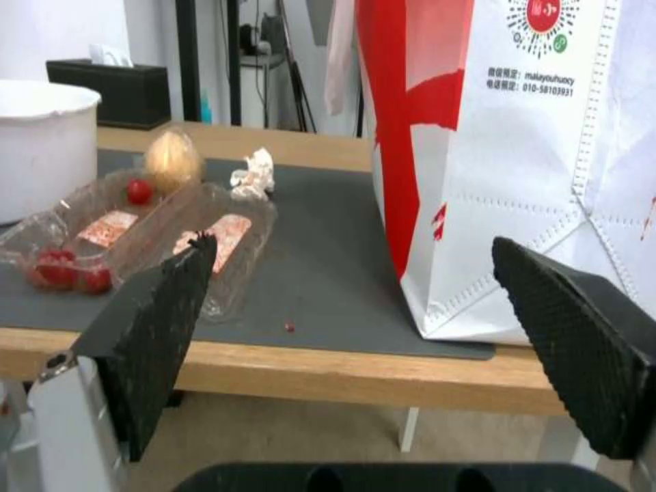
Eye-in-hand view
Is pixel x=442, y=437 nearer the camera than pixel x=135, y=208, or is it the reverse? pixel x=135, y=208
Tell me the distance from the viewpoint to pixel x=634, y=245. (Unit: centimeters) approx. 25.4cm
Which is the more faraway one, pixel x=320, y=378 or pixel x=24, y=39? pixel x=24, y=39
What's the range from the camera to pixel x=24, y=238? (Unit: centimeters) approx. 31.1cm
